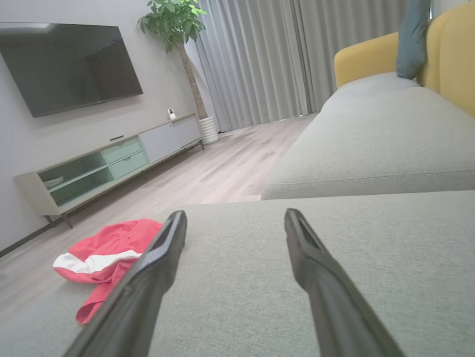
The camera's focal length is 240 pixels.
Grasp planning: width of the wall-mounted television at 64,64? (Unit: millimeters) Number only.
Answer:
726
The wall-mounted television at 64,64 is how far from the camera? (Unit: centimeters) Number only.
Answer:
206.5
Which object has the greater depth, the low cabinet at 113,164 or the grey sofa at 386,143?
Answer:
low cabinet
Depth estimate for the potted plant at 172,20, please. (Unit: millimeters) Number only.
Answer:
2910
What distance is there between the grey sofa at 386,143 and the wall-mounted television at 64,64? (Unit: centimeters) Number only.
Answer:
256.8
